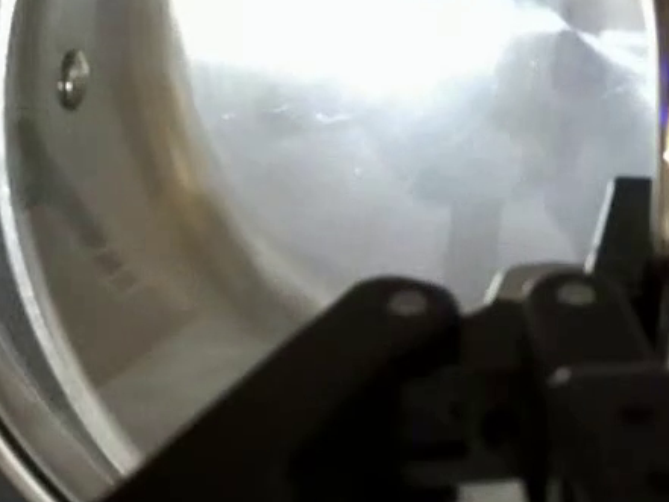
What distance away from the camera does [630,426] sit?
0.314 ft

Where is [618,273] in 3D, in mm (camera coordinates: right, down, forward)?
(36, 3, 137)

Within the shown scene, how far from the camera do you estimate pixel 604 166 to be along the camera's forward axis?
32.2cm

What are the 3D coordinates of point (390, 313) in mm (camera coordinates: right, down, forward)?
(6, 7, 123)

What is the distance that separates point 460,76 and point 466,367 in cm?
21.5

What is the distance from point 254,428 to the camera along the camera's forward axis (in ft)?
0.345

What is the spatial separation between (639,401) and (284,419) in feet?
0.107

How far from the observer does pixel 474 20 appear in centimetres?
31.1

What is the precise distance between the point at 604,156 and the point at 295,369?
226 mm

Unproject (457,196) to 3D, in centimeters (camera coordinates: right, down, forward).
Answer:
(3.7, -1.6, 33.1)

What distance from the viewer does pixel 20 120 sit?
0.225 meters

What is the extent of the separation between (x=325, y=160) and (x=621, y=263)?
19.3cm

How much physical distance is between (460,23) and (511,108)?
0.097 feet

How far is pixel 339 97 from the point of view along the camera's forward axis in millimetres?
321

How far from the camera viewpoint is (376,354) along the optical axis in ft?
0.379

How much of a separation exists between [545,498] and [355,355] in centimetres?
2.5

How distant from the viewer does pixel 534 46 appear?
31.2 cm

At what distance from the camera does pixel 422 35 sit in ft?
1.033
